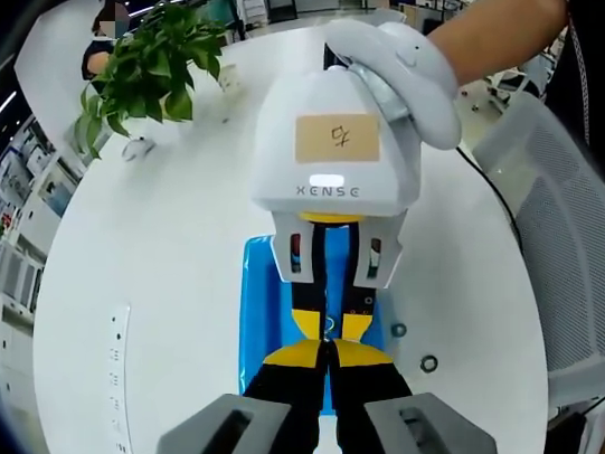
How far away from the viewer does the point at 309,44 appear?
2.647ft

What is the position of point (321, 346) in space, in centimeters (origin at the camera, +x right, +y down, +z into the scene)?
(0.9, 6.1, 11.1)

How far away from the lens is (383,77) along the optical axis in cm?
6.4

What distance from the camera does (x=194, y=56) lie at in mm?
345

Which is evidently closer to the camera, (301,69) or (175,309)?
(175,309)

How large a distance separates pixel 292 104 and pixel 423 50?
4.6 cm

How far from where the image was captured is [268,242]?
0.237 meters

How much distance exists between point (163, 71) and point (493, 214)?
1.806ft

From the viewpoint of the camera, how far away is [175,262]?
306mm

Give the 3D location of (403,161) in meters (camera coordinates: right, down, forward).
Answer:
(0.033, -0.022, 0.071)

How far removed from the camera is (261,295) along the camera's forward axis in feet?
0.773

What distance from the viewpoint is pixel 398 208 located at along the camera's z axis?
0.074 m

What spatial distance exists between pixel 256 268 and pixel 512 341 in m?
0.306

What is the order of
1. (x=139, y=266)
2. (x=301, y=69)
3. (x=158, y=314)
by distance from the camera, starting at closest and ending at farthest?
(x=158, y=314), (x=139, y=266), (x=301, y=69)

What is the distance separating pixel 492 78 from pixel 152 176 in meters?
2.315

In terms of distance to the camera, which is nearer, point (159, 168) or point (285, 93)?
point (285, 93)

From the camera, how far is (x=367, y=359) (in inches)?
3.22

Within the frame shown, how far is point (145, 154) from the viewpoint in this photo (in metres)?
0.506

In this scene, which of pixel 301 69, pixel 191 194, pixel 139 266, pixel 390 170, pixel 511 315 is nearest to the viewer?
pixel 390 170

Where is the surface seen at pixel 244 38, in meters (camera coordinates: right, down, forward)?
(-0.450, -1.325, 1.244)

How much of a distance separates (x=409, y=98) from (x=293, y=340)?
22.9cm

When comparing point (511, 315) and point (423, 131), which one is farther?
point (511, 315)

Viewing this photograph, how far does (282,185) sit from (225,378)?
0.239 meters
